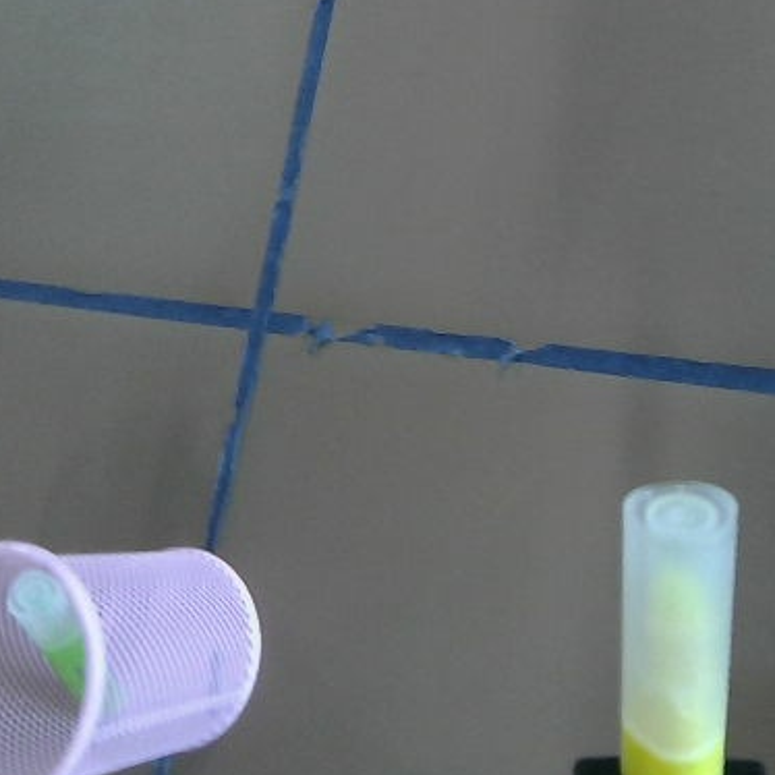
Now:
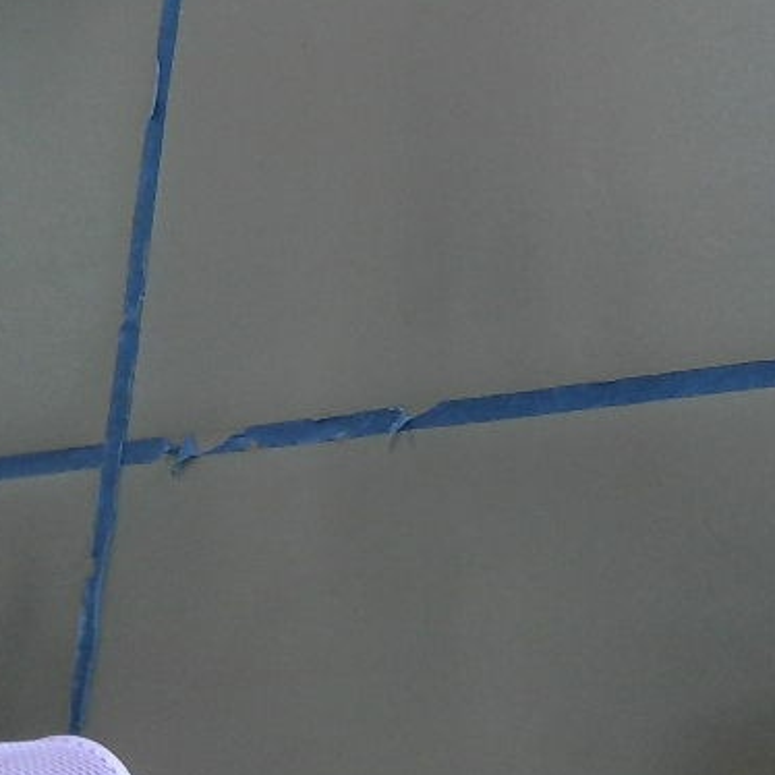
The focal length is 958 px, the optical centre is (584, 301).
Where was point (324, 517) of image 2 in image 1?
[433, 422]
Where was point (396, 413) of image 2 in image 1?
[507, 344]
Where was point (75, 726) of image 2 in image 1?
[210, 547]
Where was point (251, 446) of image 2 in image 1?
[379, 343]
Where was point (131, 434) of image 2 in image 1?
[277, 306]
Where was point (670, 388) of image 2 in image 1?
[756, 382]
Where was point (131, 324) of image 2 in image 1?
[285, 203]
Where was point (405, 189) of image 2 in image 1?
[548, 130]
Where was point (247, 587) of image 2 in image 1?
[361, 466]
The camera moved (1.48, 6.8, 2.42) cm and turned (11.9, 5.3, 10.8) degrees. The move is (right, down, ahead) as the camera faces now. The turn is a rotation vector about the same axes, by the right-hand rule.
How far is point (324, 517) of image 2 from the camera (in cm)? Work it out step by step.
Same point in image 1: (433, 422)
Lens distortion: small
Without the rotation = (433, 422) rotated by (-11.9, -5.3, -10.8) degrees = (377, 674)
Parallax in y = 674 − 517 = 157 px
Pixels from centre = 674 − 301 = 373 px
Depth = (focal length × move down − pixels from centre × move ahead) / parallax = (958 × 6.8 − 373 × 2.42) / 157 = (6514.4 − 902.66) / 157 = 5611.74 / 157 = 35.7 cm
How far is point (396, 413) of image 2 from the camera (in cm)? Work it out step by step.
Same point in image 1: (507, 344)
Lens distortion: small
Without the rotation = (507, 344) rotated by (-11.9, -5.3, -10.8) degrees = (442, 572)
Parallax in y = 572 − 413 = 159 px
Pixels from centre = 572 − 301 = 271 px
Depth = (focal length × move down − pixels from centre × move ahead) / parallax = (958 × 6.8 − 271 × 2.42) / 159 = (6514.4 − 655.82) / 159 = 5858.58 / 159 = 36.8 cm
